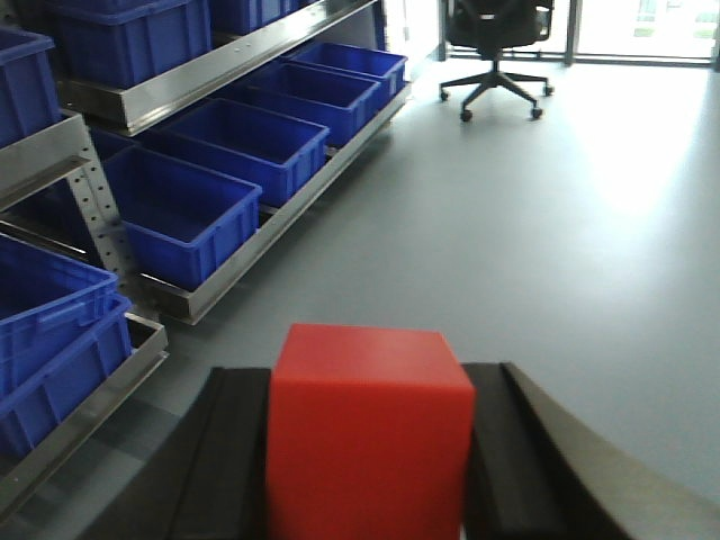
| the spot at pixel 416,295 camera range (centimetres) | 174 |
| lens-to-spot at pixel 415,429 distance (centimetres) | 9 |
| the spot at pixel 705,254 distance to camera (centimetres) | 179 |
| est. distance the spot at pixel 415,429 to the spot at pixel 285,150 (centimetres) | 202 |
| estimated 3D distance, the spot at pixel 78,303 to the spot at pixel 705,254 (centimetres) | 180 |
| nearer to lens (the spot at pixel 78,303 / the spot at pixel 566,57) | spot at pixel 78,303 |
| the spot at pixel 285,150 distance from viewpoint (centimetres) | 205 |
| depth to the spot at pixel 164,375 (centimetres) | 155 |
